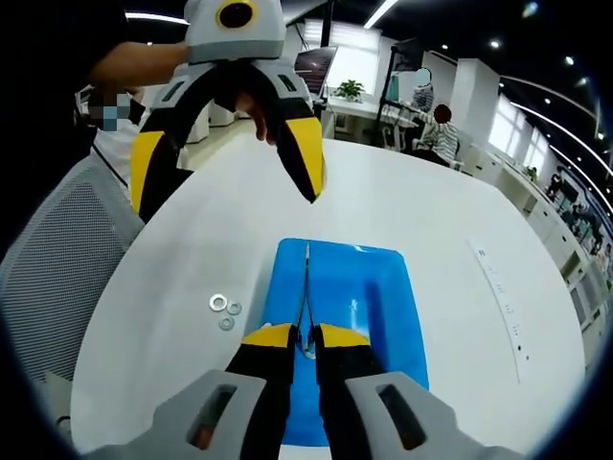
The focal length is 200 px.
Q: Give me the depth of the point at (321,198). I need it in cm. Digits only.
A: 34.4
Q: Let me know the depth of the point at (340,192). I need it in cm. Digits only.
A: 36.8
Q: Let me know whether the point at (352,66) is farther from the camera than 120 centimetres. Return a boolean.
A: True
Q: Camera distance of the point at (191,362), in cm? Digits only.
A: 13.2
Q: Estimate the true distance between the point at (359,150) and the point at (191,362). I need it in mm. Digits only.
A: 636
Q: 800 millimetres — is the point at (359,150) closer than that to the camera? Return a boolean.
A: True
